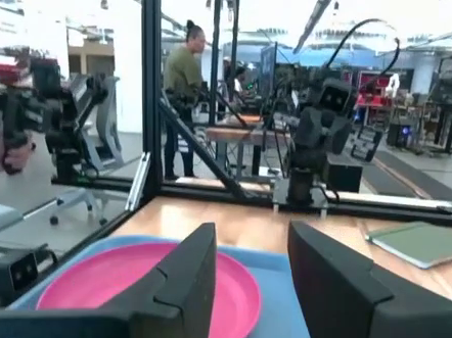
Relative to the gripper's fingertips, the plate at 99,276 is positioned 178 mm to the left, 210 mm down and 268 mm forward.
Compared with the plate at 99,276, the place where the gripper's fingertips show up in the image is higher.
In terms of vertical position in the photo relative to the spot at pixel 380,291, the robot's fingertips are further up.
